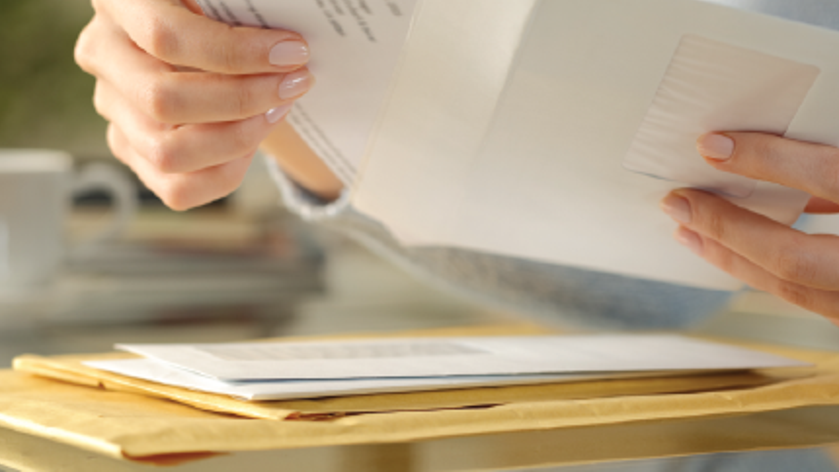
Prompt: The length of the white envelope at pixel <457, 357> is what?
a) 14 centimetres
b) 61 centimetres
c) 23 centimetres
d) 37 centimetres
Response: c) 23 centimetres

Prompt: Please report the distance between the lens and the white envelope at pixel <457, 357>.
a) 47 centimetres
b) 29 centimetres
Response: a) 47 centimetres

